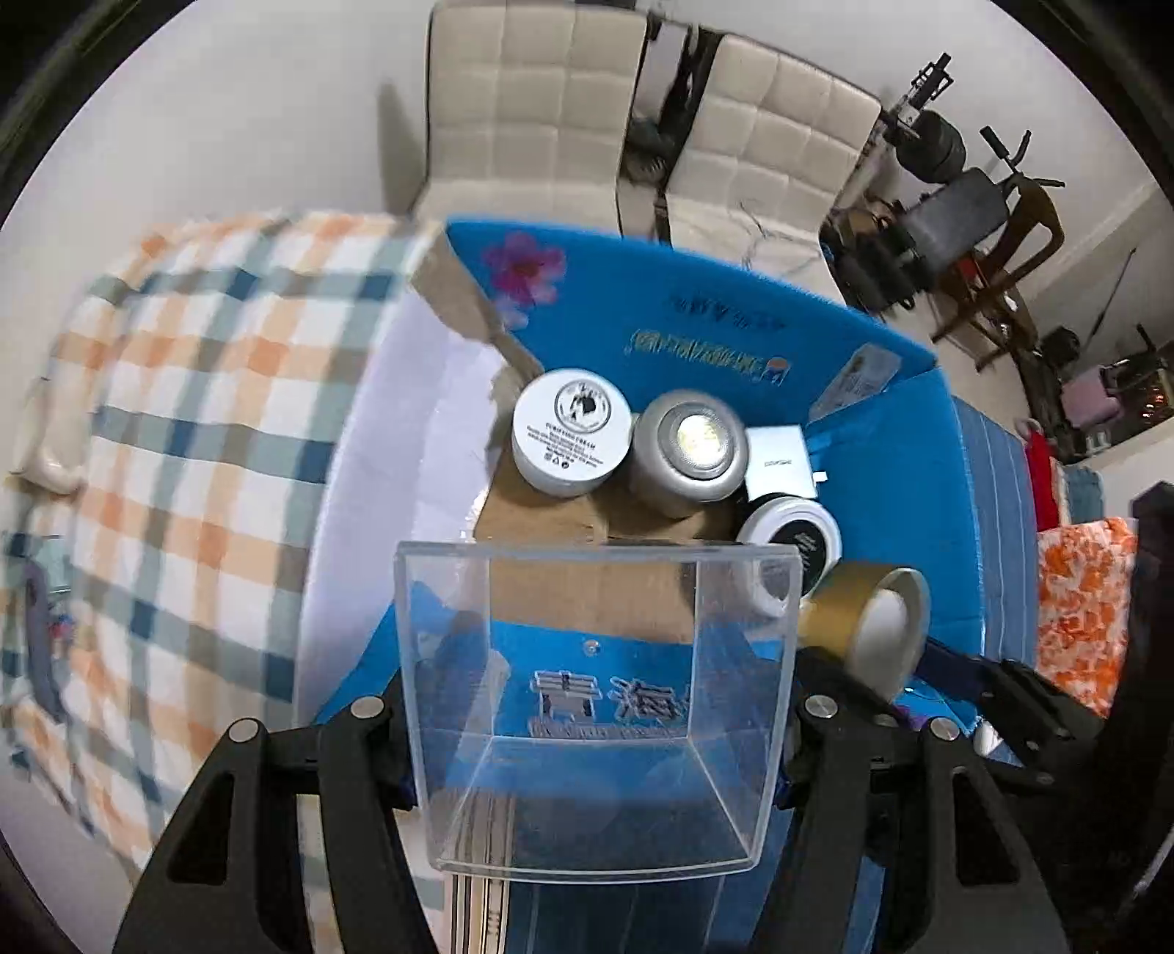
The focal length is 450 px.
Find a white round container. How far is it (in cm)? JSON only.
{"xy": [572, 419], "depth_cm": 24.8}
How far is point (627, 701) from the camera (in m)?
0.200
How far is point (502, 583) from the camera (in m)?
0.254
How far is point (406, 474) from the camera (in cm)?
21.3
